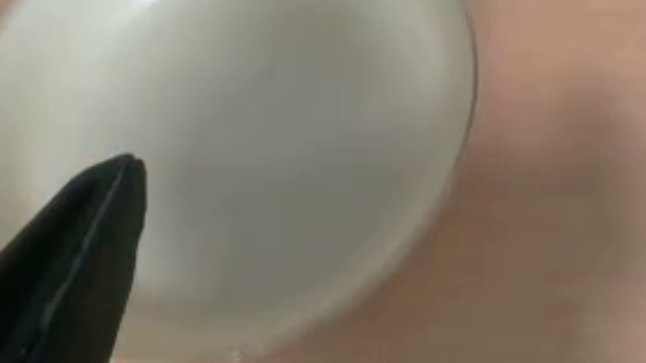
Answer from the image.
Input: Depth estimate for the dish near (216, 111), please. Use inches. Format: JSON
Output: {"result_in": 8.2}
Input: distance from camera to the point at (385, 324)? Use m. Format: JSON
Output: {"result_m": 0.177}
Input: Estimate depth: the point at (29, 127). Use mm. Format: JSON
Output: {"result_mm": 220}
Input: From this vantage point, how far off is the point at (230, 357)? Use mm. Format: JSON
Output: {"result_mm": 180}
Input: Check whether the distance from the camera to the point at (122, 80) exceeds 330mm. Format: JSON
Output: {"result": false}
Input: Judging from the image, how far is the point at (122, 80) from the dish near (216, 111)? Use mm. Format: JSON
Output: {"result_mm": 31}
